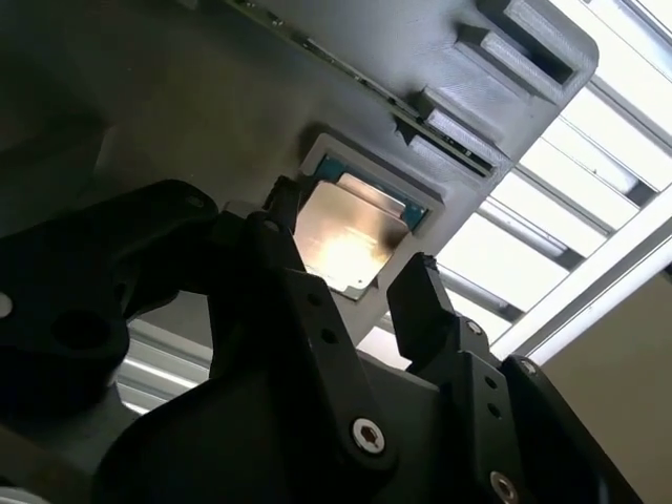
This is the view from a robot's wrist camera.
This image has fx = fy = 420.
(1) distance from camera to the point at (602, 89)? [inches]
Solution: 6.2 inches
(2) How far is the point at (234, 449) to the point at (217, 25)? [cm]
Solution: 13.4 centimetres
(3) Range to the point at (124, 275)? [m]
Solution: 0.082 metres
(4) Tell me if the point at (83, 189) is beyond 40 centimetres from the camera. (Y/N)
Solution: N
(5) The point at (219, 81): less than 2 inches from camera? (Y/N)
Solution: N
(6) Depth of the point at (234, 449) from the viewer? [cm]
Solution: 6.0 centimetres
